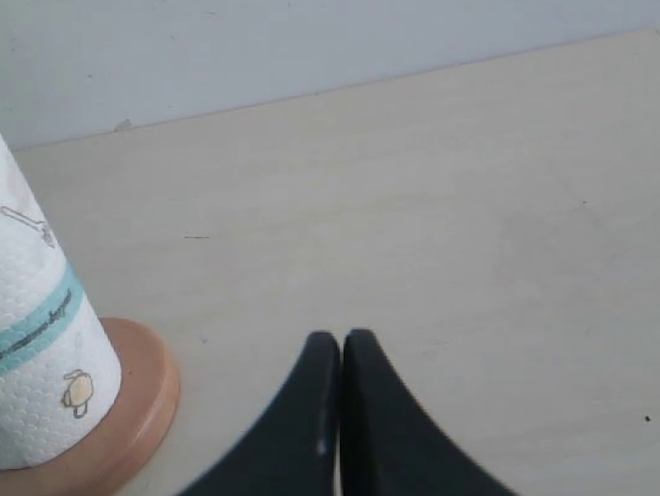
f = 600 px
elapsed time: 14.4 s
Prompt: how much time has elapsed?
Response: 14.4 s

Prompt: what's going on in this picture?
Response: a dark two-fingered gripper is over a mostly empty pale surface, with a patterned paper towel roll on a round brown base at the left.

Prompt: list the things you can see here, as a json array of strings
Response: ["paper towel roll", "round brown base", "light wooden surface", "pale wall", "dark gripper fingers"]

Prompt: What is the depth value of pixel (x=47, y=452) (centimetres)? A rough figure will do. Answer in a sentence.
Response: The distance between the lens and pixel (x=47, y=452) is 31cm.

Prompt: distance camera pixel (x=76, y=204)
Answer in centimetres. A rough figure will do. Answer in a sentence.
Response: Seen from the camera, pixel (x=76, y=204) lies at a depth of 56cm.

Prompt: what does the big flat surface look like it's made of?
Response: light-coloured wood

